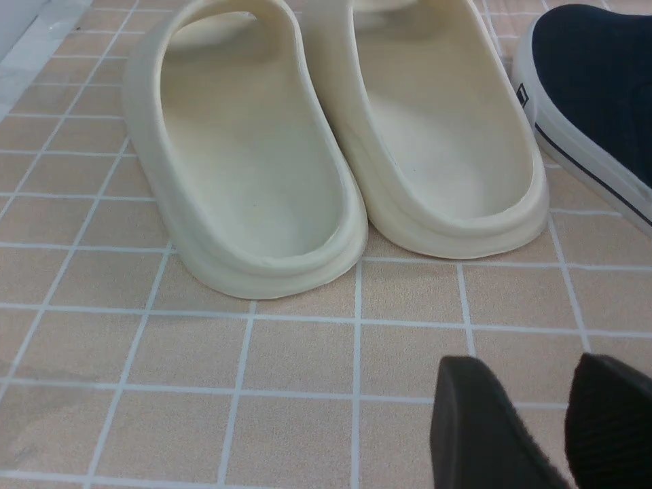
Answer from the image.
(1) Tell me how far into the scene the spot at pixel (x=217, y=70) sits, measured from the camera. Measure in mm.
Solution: Estimated at 385mm.
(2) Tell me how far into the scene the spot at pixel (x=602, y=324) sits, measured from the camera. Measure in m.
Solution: Approximately 0.275m.
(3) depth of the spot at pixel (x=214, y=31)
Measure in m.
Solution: Around 0.374m.
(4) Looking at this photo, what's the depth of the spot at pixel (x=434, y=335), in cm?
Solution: Roughly 27.1cm from the viewpoint.
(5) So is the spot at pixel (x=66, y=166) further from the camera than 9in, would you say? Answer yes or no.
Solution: yes
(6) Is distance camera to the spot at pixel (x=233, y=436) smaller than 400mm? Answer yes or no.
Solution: yes
